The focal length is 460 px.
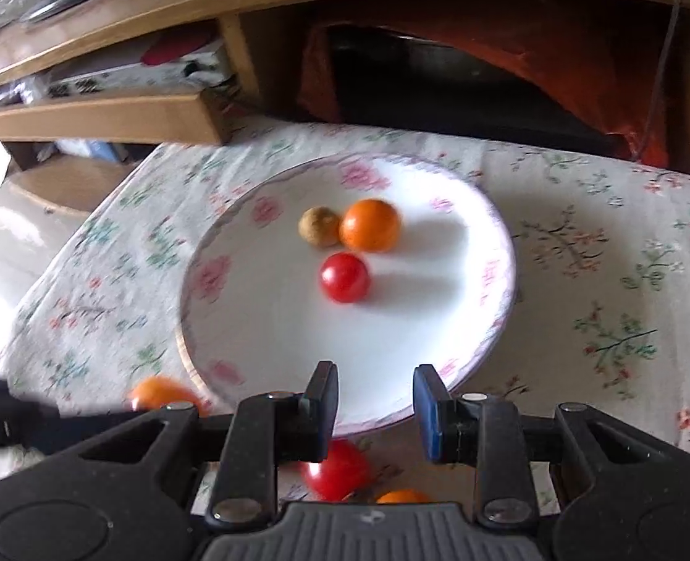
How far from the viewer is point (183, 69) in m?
0.393

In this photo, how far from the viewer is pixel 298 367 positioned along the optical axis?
0.239 meters

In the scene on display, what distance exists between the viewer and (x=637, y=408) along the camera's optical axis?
0.185 m

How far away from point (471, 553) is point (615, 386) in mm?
189

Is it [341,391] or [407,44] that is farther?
[407,44]

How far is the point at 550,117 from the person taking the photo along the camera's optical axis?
356 millimetres

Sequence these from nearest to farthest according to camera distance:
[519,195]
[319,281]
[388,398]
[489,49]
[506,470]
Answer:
[506,470] → [388,398] → [319,281] → [519,195] → [489,49]

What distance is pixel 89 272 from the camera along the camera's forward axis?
32.4 centimetres

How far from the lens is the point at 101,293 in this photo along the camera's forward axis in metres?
0.309

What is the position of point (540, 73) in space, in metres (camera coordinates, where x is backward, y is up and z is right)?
(-0.312, 0.163, 0.152)

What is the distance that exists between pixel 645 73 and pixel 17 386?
60.6 cm

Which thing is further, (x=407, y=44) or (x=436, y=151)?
(x=407, y=44)

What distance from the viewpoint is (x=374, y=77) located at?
0.403m

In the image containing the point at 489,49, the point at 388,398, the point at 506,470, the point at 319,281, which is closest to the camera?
the point at 506,470

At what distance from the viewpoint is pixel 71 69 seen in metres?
0.483

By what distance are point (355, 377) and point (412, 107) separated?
27.4 cm

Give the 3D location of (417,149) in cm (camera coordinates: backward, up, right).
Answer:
(-33.3, 9.8, 5.4)

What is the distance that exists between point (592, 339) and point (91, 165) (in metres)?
0.796

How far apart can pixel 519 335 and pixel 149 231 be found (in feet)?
0.910

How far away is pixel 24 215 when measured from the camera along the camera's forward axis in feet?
3.428

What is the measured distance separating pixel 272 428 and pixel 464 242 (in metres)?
0.192

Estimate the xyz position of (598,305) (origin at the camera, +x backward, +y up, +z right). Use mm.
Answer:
(-223, -14, 138)

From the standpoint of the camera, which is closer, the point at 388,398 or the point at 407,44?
the point at 388,398
